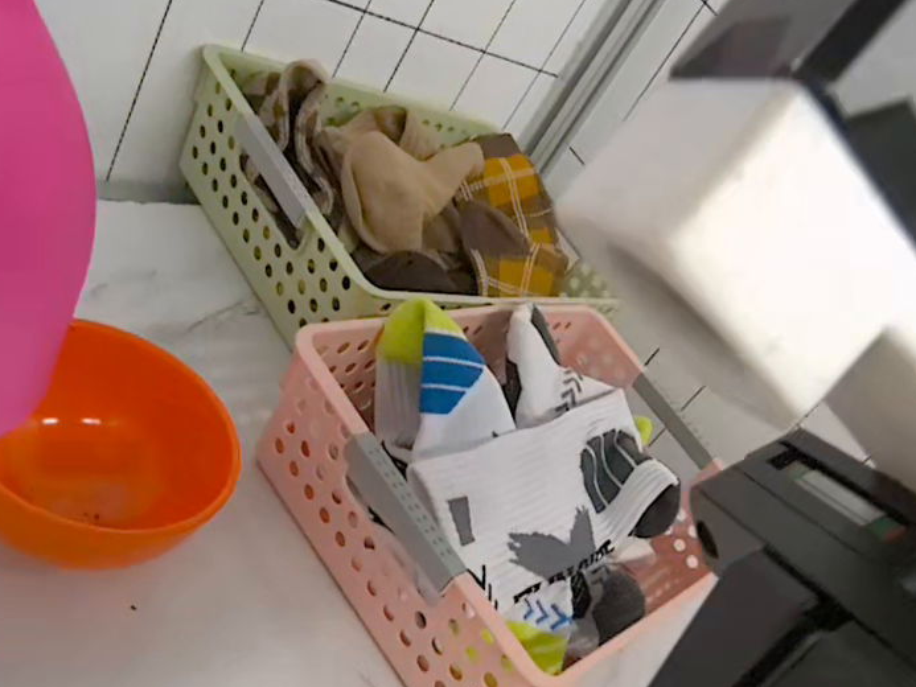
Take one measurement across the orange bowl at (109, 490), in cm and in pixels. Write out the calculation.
Real size ~ 10.9 cm
Edge pixels: (20, 552), (191, 369)
Apparent size = sqrt((191 - 20)**2 + (552 - 369)**2) = 250 px
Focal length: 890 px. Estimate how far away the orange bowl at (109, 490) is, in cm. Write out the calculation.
Depth = focal length * real size / apparent size = 890 * 10.9 / 250 = 38.8 cm
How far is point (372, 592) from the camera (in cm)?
44.9
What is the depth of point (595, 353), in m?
0.672
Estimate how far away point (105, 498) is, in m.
0.396
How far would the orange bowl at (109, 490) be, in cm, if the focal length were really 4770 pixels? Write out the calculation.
Depth = focal length * real size / apparent size = 4770 * 10.9 / 250 = 208.0 cm
